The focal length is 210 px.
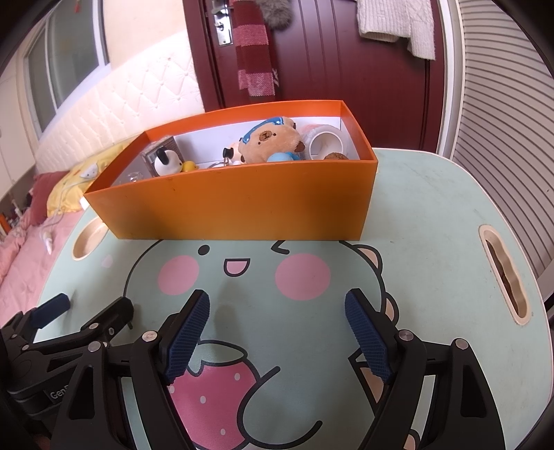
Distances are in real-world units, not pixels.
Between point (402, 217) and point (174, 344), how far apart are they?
18.2 cm

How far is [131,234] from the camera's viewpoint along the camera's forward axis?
17.4 cm

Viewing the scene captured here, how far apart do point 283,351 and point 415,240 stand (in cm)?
12.6

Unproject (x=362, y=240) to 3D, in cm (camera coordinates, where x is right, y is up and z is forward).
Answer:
(6.3, -0.3, 14.9)

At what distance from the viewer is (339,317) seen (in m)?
0.115

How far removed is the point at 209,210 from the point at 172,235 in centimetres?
5.4

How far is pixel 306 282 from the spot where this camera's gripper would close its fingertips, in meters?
0.020

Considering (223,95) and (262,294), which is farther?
(223,95)

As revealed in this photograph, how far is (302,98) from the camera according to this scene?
1.825ft

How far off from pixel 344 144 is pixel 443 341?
6.76 inches

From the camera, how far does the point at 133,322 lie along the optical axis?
0.122 meters

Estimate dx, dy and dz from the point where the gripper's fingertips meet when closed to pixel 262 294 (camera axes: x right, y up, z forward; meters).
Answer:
(-0.010, 0.000, 0.002)

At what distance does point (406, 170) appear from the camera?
0.203 metres

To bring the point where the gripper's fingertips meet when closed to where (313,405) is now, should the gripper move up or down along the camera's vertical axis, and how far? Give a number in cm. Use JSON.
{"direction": "down", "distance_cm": 5.0}

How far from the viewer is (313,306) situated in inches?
4.80

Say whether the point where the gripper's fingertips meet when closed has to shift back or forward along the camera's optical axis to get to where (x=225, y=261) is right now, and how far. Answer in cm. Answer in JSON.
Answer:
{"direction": "forward", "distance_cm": 2.2}

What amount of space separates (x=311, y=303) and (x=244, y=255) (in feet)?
0.193

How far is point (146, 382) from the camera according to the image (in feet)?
0.151

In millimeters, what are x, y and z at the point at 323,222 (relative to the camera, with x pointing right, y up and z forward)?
(31, 9, 136)

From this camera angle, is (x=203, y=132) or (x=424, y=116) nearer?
(x=203, y=132)

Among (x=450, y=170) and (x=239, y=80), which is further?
(x=239, y=80)

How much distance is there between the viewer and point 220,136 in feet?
0.711

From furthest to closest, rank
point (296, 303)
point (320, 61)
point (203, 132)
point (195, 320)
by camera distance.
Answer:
point (320, 61)
point (203, 132)
point (296, 303)
point (195, 320)

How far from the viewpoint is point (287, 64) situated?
0.482 metres

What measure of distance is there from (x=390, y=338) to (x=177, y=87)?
83.1 cm

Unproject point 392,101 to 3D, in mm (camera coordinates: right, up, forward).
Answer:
(359, 419, 497)

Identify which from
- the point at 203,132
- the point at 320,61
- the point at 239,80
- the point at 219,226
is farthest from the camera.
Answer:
the point at 239,80
